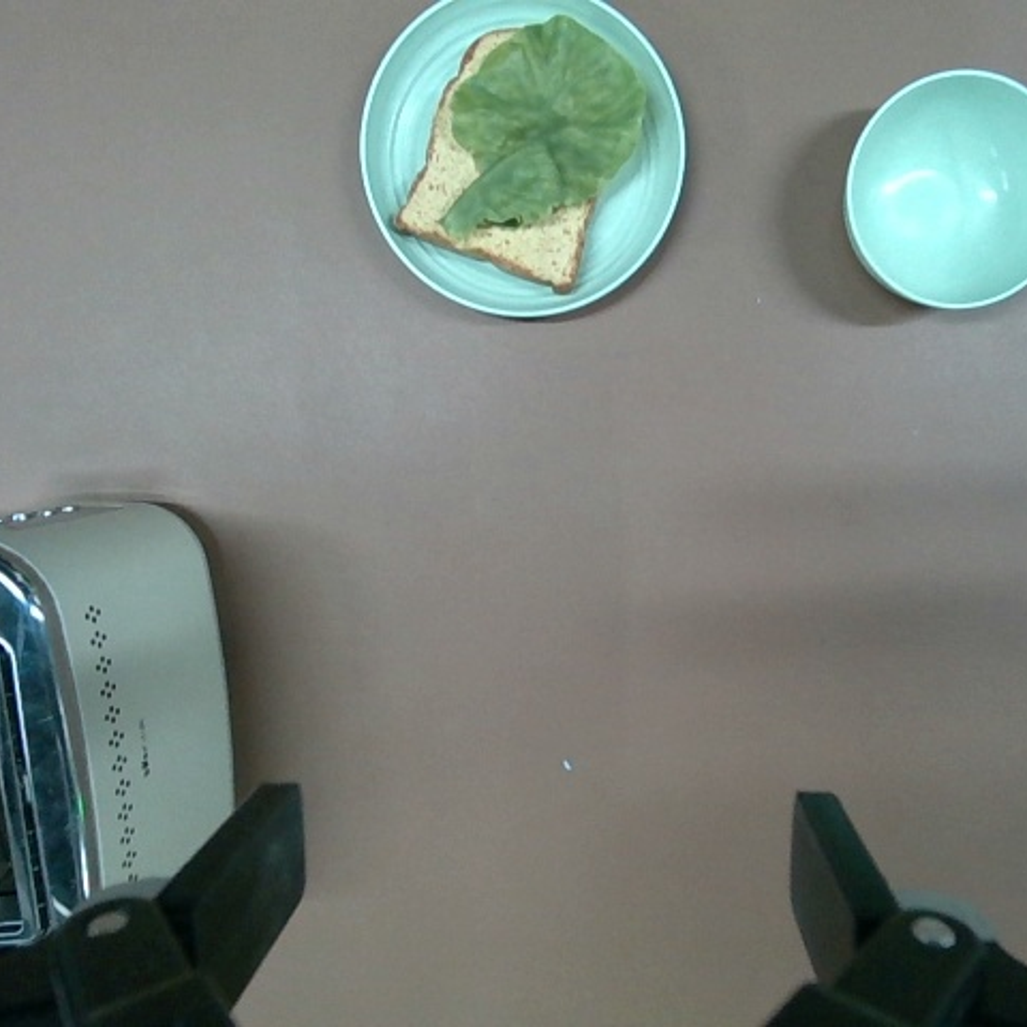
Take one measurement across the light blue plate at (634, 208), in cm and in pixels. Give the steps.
Real size ≈ 20.0 cm
Edge pixels: (360, 159), (685, 159)
Apparent size = 685 - 360 = 325 px
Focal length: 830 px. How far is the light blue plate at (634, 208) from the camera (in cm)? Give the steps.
Depth = focal length · real size / apparent size = 830 · 20.0 / 325 = 51.1 cm
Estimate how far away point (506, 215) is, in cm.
49.6
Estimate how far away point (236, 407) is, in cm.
54.4
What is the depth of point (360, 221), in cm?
53.1
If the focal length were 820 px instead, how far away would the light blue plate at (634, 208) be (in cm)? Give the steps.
Depth = focal length · real size / apparent size = 820 · 20.0 / 325 = 50.5 cm
